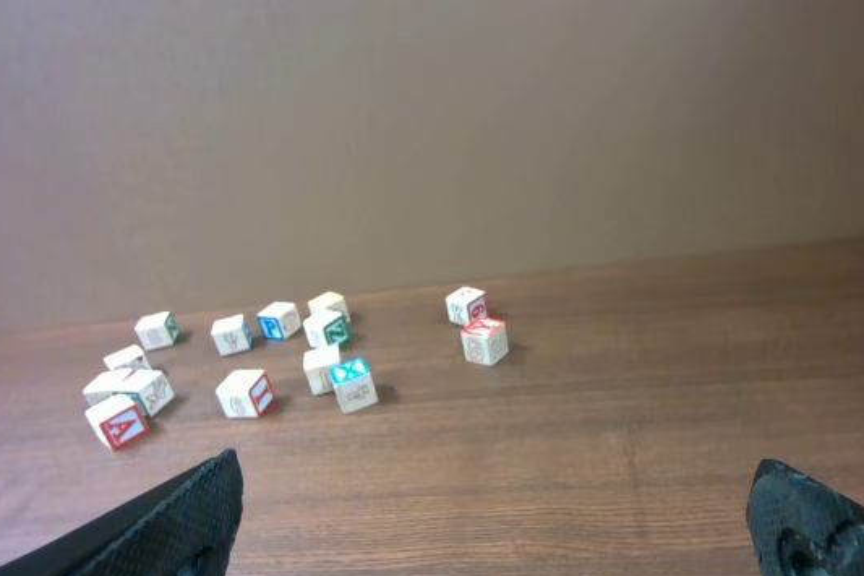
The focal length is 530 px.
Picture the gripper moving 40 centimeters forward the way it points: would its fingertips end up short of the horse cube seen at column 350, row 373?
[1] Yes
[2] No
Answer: 2
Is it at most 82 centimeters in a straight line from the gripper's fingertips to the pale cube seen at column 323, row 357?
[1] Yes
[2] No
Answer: 1
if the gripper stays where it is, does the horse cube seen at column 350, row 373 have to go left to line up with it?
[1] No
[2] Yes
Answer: 1
